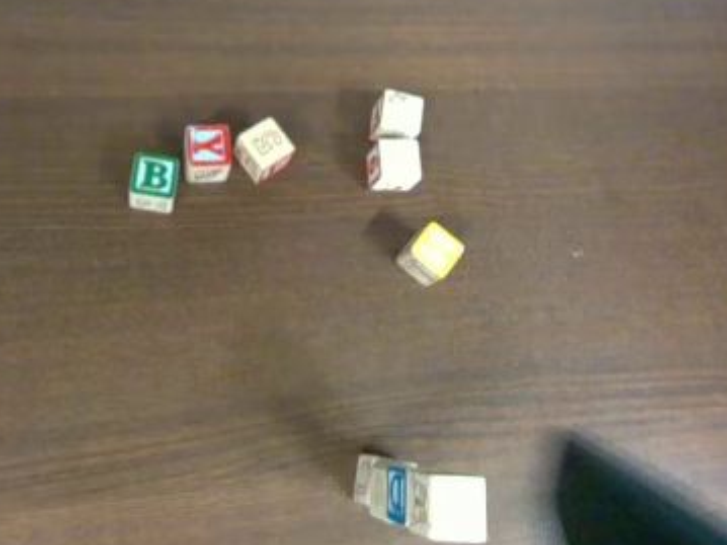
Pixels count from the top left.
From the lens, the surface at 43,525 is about 15.0 in away.
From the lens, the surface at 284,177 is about 19.1 in away.
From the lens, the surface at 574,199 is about 22.1 in away.
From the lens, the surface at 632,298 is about 21.9 in away.
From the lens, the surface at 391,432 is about 18.4 in away.
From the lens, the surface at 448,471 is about 18.6 in away.
